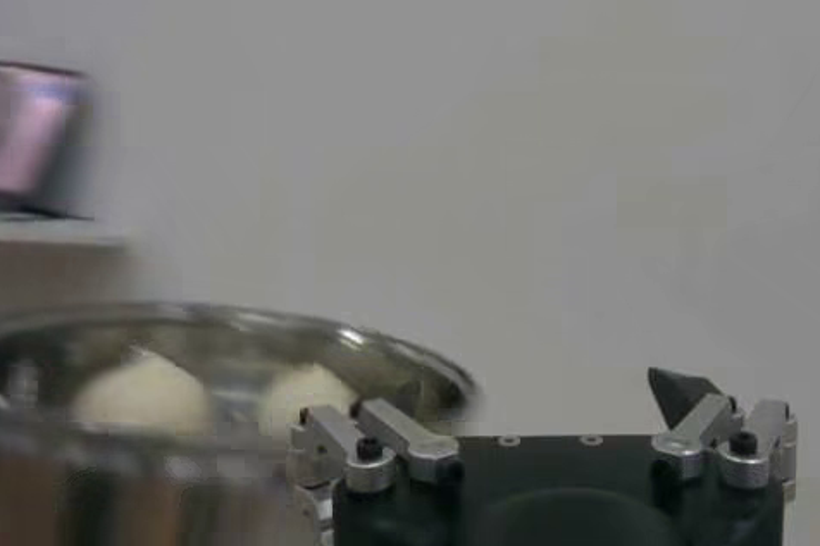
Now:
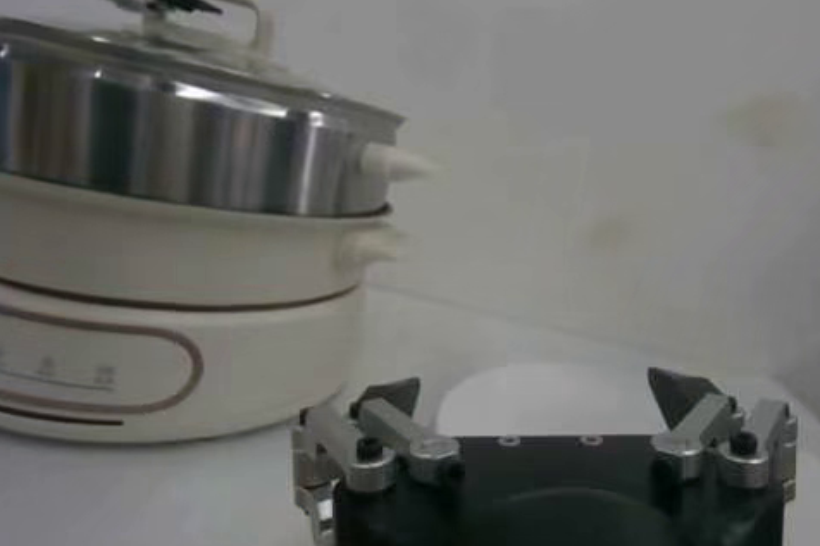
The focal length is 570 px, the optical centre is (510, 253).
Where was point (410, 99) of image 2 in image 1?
[548, 311]
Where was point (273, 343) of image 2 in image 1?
out of view
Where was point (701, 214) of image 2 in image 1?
out of view
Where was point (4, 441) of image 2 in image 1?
out of view
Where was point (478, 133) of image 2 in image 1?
[626, 353]
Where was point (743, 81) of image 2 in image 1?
out of view
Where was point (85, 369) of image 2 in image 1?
out of view
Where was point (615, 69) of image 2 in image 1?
[806, 276]
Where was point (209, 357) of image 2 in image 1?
out of view
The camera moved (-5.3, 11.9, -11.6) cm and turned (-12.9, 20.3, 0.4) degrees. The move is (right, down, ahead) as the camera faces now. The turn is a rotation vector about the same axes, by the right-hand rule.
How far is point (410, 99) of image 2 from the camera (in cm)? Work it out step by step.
In image 1: (548, 311)
Lens distortion: small
With the camera's turn undone = (548, 311) rotated by (12.9, -20.3, -0.4) degrees = (340, 181)
Parallax in y = 181 − 99 = 82 px
Pixels from centre = 181 − 253 = -72 px
Depth = (focal length × move down − pixels from centre × move ahead) / parallax = (570 × 11.9 − (-72) × (-11.6)) / 82 = (6783 − 835.2) / 82 = 5947.8 / 82 = 72.5 cm
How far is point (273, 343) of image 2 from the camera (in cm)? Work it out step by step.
In image 1: out of view, so can't triangulate
Depth ≈ 35.3 cm
